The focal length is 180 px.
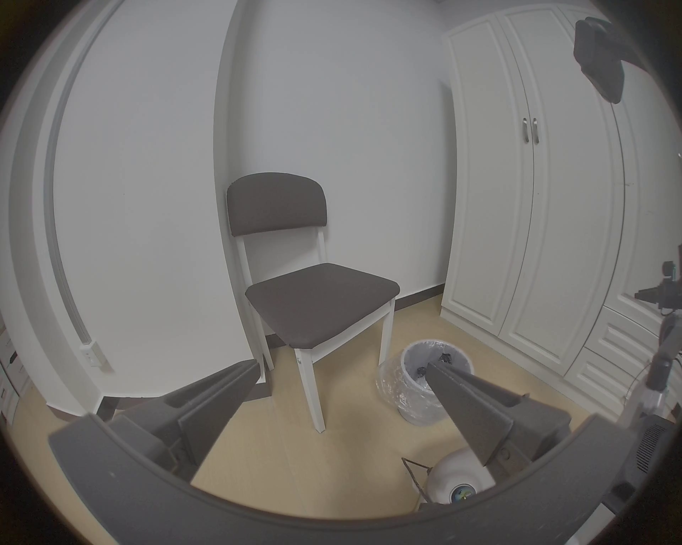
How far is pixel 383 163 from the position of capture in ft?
2.757

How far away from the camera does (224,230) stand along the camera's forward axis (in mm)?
454

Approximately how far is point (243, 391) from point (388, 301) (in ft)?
1.743

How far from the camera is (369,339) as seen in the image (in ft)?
3.113

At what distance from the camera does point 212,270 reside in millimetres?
428

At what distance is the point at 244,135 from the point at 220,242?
47.7 cm

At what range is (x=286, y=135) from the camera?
618 mm

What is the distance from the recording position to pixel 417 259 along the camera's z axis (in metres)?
1.160

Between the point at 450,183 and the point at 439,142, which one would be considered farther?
the point at 450,183

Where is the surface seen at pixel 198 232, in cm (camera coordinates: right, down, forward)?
(-36.1, -10.2, 38.5)

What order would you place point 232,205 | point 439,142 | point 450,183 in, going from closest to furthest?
point 232,205
point 439,142
point 450,183

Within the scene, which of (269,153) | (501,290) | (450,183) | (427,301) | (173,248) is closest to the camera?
(173,248)

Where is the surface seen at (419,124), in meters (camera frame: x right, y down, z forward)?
(0.459, -0.879, 0.847)

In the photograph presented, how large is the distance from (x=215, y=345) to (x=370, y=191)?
913 millimetres

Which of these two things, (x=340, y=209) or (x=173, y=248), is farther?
(x=340, y=209)

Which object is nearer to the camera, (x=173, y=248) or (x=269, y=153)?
(x=173, y=248)

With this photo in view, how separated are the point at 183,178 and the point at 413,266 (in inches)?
47.73

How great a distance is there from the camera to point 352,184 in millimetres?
810

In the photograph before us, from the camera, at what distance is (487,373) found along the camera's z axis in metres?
0.645

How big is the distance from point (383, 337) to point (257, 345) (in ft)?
1.600

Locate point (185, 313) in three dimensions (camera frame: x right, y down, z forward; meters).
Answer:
(-0.446, 0.117, 0.420)

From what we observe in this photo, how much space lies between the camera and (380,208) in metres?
0.918

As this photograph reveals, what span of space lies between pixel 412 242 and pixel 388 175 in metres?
0.438
